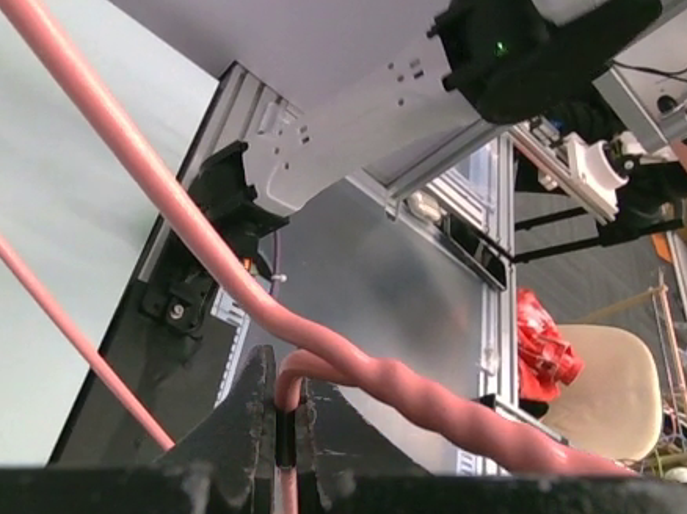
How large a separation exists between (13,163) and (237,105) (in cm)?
32.2

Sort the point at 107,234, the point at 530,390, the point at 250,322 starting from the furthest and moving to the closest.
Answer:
the point at 530,390 > the point at 250,322 > the point at 107,234

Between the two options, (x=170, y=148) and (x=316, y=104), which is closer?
(x=170, y=148)

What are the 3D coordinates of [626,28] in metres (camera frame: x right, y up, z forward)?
(0.176, 0.142, 0.403)

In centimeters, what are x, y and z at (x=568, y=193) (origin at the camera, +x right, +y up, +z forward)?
(50.9, 14.3, 144.4)

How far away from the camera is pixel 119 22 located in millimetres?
736

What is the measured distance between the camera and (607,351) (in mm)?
1401

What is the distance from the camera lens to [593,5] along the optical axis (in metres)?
0.391

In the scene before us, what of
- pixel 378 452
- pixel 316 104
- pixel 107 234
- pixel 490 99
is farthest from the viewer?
pixel 316 104

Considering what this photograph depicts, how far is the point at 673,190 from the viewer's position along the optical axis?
1.538 metres

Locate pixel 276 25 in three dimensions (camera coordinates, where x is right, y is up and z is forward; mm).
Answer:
(-86, 292, 784)

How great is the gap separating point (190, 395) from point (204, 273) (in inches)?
5.19

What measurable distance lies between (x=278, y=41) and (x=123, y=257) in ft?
1.221

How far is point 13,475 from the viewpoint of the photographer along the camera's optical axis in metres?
0.033

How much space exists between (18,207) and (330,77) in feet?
1.471

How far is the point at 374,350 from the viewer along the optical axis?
2.543 feet

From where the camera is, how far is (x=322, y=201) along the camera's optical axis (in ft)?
2.742

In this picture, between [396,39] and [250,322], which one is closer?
[250,322]

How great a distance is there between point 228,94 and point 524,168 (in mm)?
918

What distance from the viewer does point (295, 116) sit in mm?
874

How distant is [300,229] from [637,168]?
1.037 m

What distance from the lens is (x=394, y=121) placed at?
48.0 centimetres

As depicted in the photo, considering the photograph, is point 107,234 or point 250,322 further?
point 250,322
